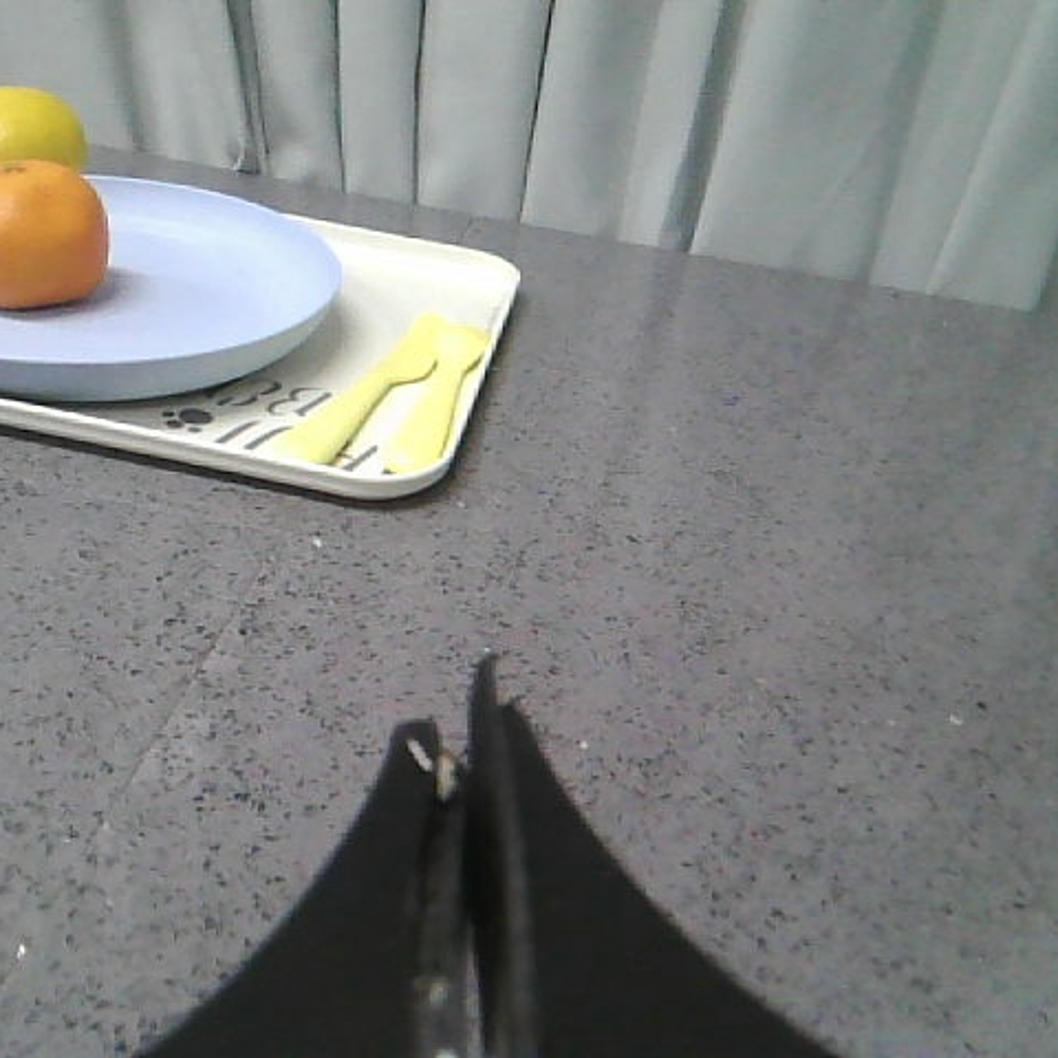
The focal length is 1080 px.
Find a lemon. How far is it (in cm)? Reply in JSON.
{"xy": [5, 122], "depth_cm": 55.8}
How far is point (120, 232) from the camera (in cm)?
58.4
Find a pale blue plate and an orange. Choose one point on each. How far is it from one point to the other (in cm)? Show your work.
Pale blue plate: pixel (217, 287), depth ~ 54.9 cm
Orange: pixel (16, 225), depth ~ 45.2 cm
Offset across the image ~ 6.3 cm
Depth offset = 54.9 - 45.2 = 9.7 cm
Total distance = sqrt(offset across the image**2 + depth offset**2) = sqrt(6.3**2 + 9.7**2) = 11.6 cm
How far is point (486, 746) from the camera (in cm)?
10.4
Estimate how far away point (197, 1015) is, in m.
0.066
